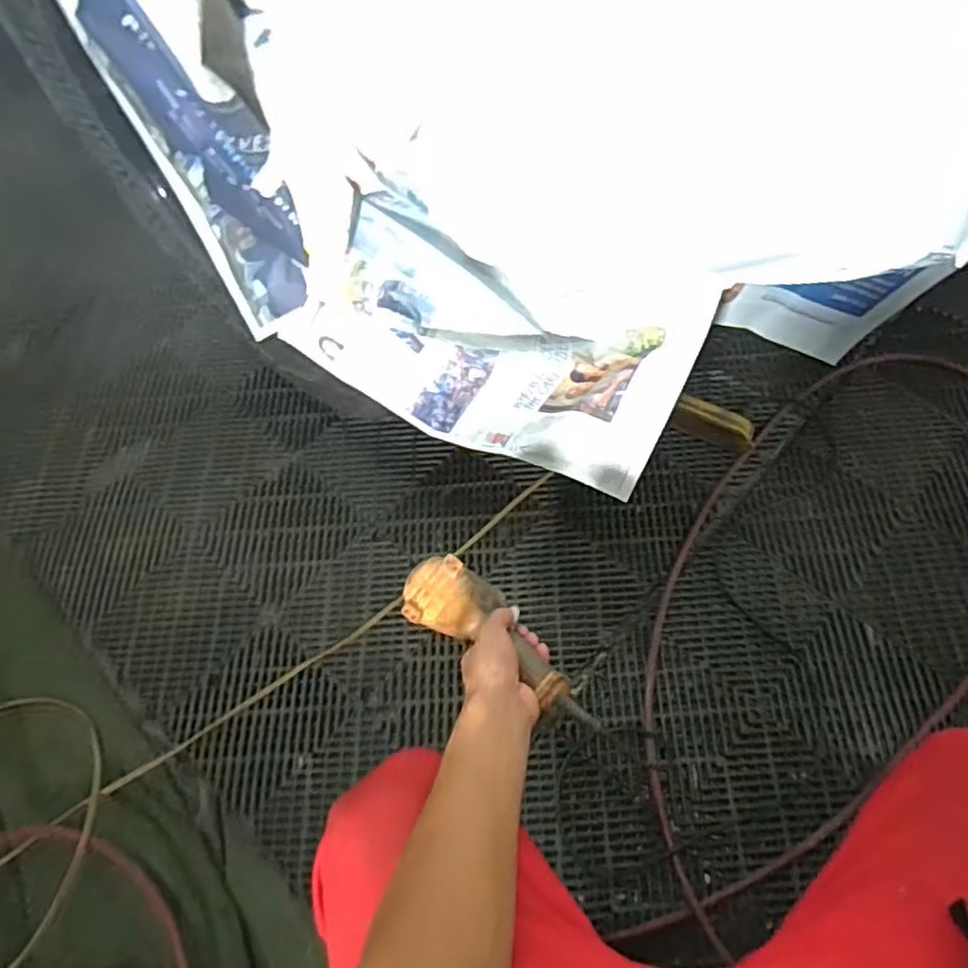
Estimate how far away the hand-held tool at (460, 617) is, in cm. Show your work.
Opposite edges: (402, 588), (601, 725)
Real size parallel to the image plane: about 23.8 cm
Apparent size = sqrt((601 - 402)^2 + (725 - 588)^2) = 242 px
Focal length: about 690 px
Distance from the camera = focal length * real size / apparent size = 690 * 23.8 / 242 = 67.9 cm
